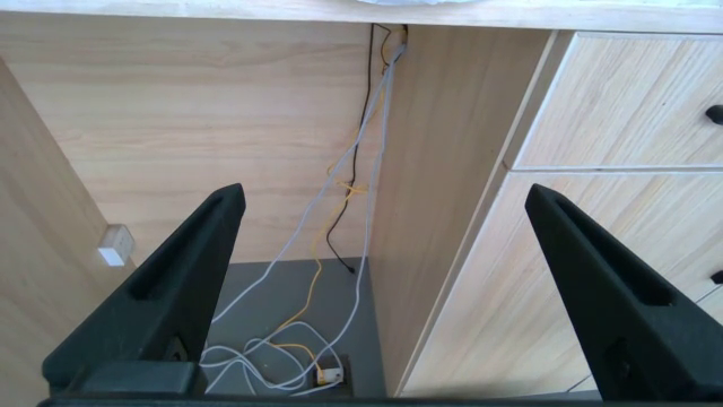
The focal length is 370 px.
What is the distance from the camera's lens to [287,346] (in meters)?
1.05

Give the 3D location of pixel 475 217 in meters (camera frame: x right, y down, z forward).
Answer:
(0.136, 0.001, 0.429)

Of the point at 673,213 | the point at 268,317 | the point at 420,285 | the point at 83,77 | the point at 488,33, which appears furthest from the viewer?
the point at 268,317

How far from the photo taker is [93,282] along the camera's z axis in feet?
3.10

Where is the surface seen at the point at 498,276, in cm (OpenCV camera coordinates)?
(19.1, 7.9, 50.1)

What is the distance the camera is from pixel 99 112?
788mm

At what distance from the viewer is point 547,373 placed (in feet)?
2.64

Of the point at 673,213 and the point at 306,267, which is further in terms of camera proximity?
the point at 306,267

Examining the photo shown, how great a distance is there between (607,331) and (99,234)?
1145 mm

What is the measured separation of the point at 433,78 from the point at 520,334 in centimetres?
44.9

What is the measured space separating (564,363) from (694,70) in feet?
2.13

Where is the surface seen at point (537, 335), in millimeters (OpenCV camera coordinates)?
(316, 206, 654)

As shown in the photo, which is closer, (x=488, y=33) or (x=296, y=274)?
(x=488, y=33)

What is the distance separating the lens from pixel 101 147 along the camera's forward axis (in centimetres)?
85.1

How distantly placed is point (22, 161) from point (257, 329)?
66.4 centimetres

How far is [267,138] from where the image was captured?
87.6cm

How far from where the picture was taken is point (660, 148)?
0.37 metres

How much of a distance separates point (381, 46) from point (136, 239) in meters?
0.87

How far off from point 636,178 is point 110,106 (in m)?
0.93

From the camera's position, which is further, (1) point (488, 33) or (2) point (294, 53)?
(2) point (294, 53)

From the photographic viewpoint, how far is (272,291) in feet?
3.76

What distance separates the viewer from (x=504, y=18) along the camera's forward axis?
0.841 feet

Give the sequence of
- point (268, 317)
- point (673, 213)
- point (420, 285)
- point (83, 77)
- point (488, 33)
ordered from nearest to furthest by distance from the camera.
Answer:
point (488, 33) → point (673, 213) → point (420, 285) → point (83, 77) → point (268, 317)
